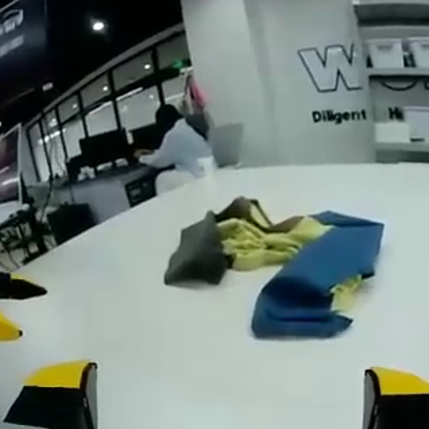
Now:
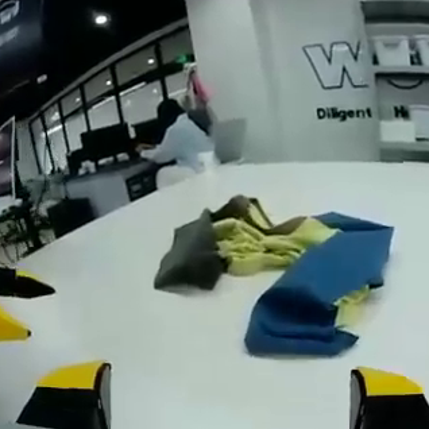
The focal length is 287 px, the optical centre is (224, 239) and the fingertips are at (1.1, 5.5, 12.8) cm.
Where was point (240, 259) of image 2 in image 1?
[243, 256]
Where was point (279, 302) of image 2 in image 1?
[282, 290]
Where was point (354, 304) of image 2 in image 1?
[348, 292]
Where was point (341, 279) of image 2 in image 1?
[336, 269]
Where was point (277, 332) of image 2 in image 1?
[280, 317]
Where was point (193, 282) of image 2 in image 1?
[202, 277]
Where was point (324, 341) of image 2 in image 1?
[321, 322]
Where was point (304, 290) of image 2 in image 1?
[303, 279]
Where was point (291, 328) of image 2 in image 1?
[292, 312]
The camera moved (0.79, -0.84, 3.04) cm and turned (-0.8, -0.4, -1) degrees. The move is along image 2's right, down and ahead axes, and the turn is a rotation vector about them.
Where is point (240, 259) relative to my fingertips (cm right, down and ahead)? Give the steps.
Same point in image 1: (243, 256)
Lens distortion: small
Corrected for the turn = (243, 256) rotated by (0.8, 0.4, 1) degrees = (245, 252)
Disparity in y = 252 - 259 = -7 px, too small to triangulate
Estimated depth ≈ 36.9 cm
Right of the camera = (x - centre x) · depth / focal length = (240 - 224) · 36.9 / 287 = 2.1 cm
Down from the camera = (y - centre y) · depth / focal length = (259 - 239) · 36.9 / 287 = 2.6 cm
Offset = (right, down, depth) - fingertips = (2.1, 2.6, 36.9) - (1.1, 5.5, 12.8) = (1.0, -2.9, 24.1) cm
Would the fingertips close on that exact spot? no
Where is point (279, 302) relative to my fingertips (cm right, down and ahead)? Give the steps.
Same point in image 1: (282, 290)
Lens distortion: small
Corrected for the turn = (282, 290) rotated by (0.8, 0.4, 1) degrees = (283, 287)
Disparity in y = 287 - 302 = -15 px
Pixels from centre = 287 - 239 = 48 px
Depth = (focal length · move down - pixels from centre · move ahead) / disparity = (287 · (-0.84) - 48 · 3.04) / (-15) = (-241.08 - 145.92) / (-15) = -387 / (-15) = 25.8 cm
Right of the camera ≈ 5.1 cm
Down from the camera ≈ 5.9 cm
Offset = (right, down, depth) - fingertips = (5.1, 5.9, 25.8) - (1.1, 5.5, 12.8) = (4.0, 0.4, 13.0) cm
Would the fingertips close on that exact spot? no
